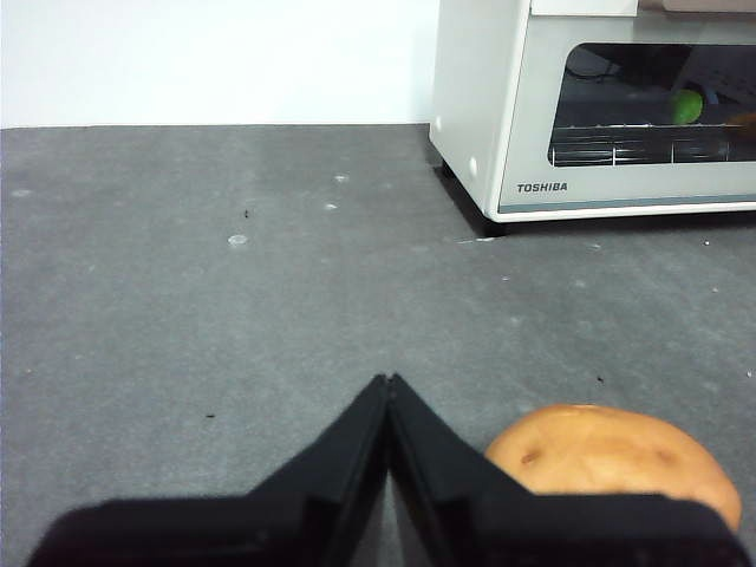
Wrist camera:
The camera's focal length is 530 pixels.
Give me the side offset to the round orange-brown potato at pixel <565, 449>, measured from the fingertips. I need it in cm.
right 6.3

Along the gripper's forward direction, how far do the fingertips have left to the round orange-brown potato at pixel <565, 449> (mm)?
56

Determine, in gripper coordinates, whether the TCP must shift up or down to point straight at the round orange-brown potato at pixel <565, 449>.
down

